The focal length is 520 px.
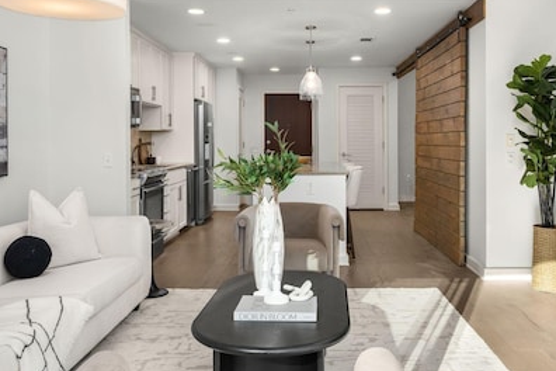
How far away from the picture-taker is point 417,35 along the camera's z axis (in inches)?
244

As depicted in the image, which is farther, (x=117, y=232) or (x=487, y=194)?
(x=487, y=194)

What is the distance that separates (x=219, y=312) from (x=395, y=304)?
1981 mm

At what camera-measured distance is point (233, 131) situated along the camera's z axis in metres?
9.31

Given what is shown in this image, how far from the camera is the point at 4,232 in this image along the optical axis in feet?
10.6

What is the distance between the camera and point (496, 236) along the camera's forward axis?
4463mm

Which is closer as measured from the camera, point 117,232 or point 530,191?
point 117,232

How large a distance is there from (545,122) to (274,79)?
656cm

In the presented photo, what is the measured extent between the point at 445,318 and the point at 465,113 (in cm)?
218

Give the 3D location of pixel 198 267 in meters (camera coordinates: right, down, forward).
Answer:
(-0.76, 0.80, 5.18)

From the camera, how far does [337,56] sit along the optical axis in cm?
807

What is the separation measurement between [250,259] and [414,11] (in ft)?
9.67

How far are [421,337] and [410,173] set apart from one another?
7.53m

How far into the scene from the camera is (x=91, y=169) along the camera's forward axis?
4562 mm

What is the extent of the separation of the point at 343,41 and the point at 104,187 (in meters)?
3.74

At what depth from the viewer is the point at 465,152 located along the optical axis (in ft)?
16.1

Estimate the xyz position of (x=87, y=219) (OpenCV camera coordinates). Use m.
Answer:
(-1.25, 0.22, 3.58)

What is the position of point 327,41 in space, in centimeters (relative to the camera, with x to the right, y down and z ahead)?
(67, -191, 681)

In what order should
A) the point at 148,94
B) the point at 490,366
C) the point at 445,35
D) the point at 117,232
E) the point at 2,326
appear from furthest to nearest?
1. the point at 148,94
2. the point at 445,35
3. the point at 117,232
4. the point at 490,366
5. the point at 2,326

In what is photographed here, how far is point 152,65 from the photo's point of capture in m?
6.64

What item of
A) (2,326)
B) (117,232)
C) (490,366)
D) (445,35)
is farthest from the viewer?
(445,35)

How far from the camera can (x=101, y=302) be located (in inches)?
117

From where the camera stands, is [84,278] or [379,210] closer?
[84,278]
